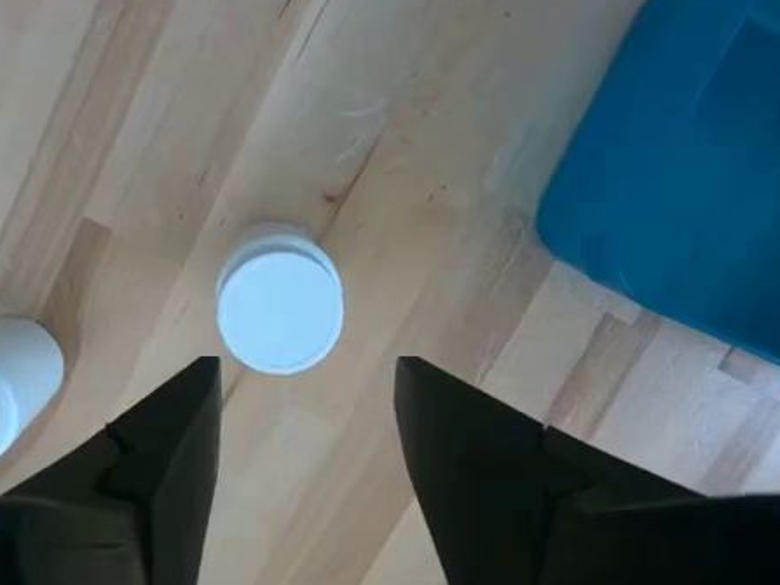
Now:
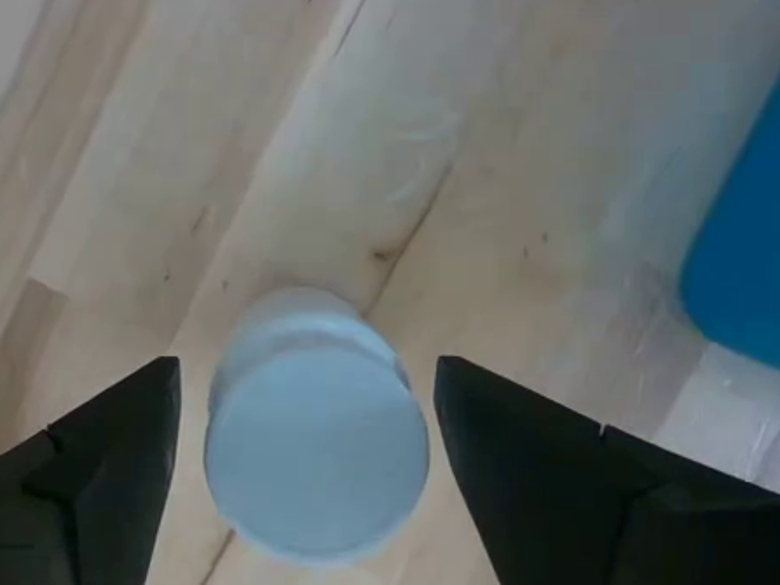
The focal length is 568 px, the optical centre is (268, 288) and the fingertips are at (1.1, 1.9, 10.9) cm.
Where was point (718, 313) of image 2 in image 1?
[562, 239]
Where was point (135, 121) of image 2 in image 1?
[157, 105]
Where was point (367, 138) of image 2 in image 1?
[321, 117]
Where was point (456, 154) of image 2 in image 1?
[383, 128]
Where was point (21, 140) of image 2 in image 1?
[76, 120]
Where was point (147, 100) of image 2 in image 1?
[166, 90]
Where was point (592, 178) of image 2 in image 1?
[477, 146]
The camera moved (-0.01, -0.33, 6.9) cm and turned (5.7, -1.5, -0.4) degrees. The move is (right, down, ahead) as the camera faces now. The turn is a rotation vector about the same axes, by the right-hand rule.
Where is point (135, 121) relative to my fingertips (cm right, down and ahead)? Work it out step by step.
In image 1: (157, 105)
Lens distortion: small
Corrected for the turn = (157, 105) rotated by (-5.7, 1.5, 0.4) degrees = (176, 166)
Disparity in y = 166 − 121 = 45 px
Pixels from centre = 166 − 288 = -122 px
Depth = (focal length × move down − pixels from centre × move ahead) / disparity = (568 × (-0.33) − (-122) × 6.9) / 45 = (-187.44 − (-841.8)) / 45 = 654.36 / 45 = 14.5 cm
Right of the camera = (x − centre x) × depth / focal length = (135 − 268) × 14.5 / 568 = -3.4 cm
Down from the camera = (y − centre y) × depth / focal length = (121 − 288) × 14.5 / 568 = -4.3 cm
Offset = (right, down, depth) − fingertips = (-3.4, -4.3, 14.5) − (1.1, 1.9, 10.9) = (-4.5, -6.2, 3.6) cm
Would the fingertips close on that exact spot? no
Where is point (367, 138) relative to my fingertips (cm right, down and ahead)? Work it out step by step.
In image 1: (321, 117)
Lens distortion: small
Corrected for the turn = (321, 117) rotated by (-5.7, 1.5, 0.4) degrees = (336, 177)
Disparity in y = 177 − 138 = 39 px
Pixels from centre = 177 − 288 = -111 px
Depth = (focal length × move down − pixels from centre × move ahead) / disparity = (568 × (-0.33) − (-111) × 6.9) / 39 = (-187.44 − (-765.9)) / 39 = 578.46 / 39 = 14.8 cm
Right of the camera = (x − centre x) × depth / focal length = (367 − 268) × 14.8 / 568 = 2.6 cm
Down from the camera = (y − centre y) × depth / focal length = (138 − 288) × 14.8 / 568 = -3.9 cm
Offset = (right, down, depth) − fingertips = (2.6, -3.9, 14.8) − (1.1, 1.9, 10.9) = (1.5, -5.8, 3.9) cm
Would the fingertips close on that exact spot? no
